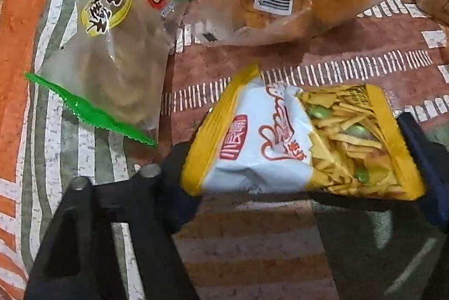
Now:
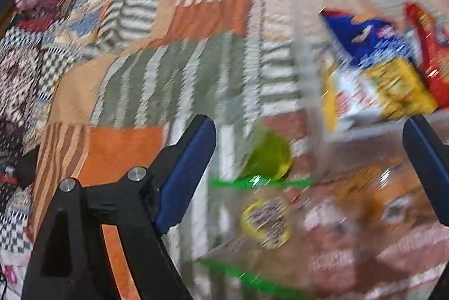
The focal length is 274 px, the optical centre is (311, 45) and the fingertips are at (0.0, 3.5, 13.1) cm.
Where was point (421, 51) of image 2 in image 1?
out of view
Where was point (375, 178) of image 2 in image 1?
out of view
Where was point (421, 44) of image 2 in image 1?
out of view
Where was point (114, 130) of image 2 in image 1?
out of view
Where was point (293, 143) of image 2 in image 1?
out of view
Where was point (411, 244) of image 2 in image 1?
[322, 75]
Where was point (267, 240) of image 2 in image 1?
[91, 25]
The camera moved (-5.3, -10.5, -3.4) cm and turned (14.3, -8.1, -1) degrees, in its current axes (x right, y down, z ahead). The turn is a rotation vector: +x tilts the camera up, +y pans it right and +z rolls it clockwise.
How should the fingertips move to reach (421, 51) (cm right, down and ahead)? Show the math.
Match in image 1: out of view, so can't triangulate
Estimated depth ≈ 22.3 cm
Right of the camera ≈ 9.5 cm
Down from the camera ≈ 0.5 cm
From the fingertips = (right, down, depth) - fingertips = (9.5, 0.5, 22.3) - (0.0, 3.5, 13.1) = (9.5, -3.0, 9.2) cm
Would the fingertips close on that exact spot? no
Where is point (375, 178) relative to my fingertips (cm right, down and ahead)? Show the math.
Match in image 1: out of view, so can't triangulate
Estimated depth ≈ 17.2 cm
Right of the camera ≈ 4.5 cm
Down from the camera ≈ 9.3 cm
From the fingertips = (right, down, depth) - fingertips = (4.5, 9.3, 17.2) - (0.0, 3.5, 13.1) = (4.5, 5.8, 4.1) cm
Would the fingertips close on that exact spot? no
